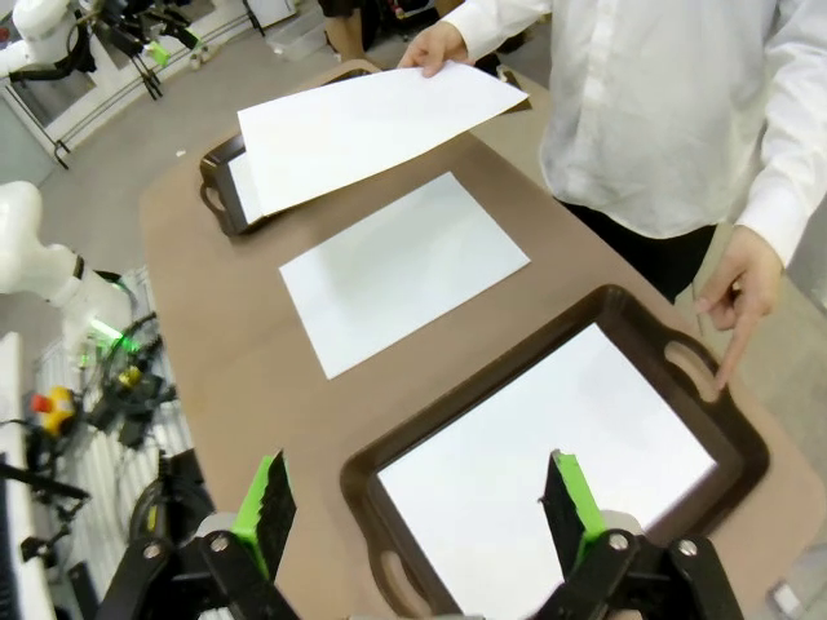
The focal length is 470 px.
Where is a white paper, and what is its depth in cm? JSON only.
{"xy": [432, 251], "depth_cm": 62.3}
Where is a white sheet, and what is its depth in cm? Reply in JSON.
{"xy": [467, 487], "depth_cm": 45.9}
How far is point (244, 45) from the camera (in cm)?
325.7
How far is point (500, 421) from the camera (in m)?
0.484
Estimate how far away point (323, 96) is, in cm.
52.7
